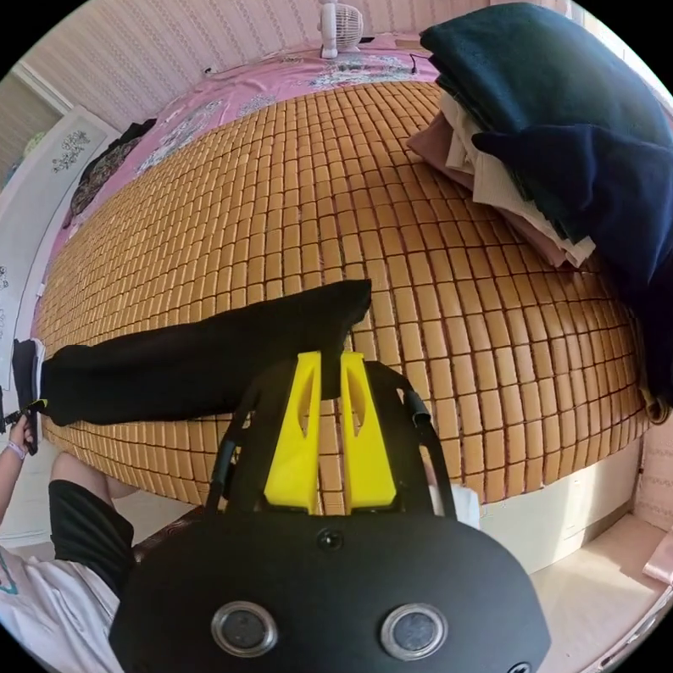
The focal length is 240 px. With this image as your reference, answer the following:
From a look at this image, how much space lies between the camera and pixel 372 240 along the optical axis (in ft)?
0.750

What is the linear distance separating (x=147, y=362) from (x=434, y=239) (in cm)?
35.3

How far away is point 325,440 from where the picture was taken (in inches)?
7.60

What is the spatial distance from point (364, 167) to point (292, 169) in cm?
9.8

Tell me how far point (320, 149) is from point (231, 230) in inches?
6.90

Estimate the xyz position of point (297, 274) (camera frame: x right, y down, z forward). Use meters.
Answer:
(-0.039, -0.063, 0.235)

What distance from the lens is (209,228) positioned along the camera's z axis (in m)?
0.288

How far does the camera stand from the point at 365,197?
0.246 m

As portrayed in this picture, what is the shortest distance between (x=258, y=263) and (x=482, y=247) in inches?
9.28

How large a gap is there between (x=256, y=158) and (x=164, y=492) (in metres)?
0.495

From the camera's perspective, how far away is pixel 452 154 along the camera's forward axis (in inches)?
7.88

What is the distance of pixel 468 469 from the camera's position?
0.163 meters

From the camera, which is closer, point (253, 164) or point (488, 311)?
point (488, 311)

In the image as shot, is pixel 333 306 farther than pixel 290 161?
No

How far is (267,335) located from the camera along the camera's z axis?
222 millimetres

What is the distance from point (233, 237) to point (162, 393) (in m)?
0.206

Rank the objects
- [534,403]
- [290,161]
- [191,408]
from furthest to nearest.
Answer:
1. [290,161]
2. [191,408]
3. [534,403]

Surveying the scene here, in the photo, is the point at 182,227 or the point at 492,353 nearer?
the point at 492,353

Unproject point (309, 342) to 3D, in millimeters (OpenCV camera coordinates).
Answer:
(-24, 5, 213)

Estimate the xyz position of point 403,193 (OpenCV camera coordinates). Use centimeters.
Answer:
(7.5, -16.2, 23.8)

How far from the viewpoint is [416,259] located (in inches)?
8.46

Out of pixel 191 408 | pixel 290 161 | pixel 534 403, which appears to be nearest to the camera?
pixel 534 403

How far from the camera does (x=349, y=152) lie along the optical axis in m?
0.275
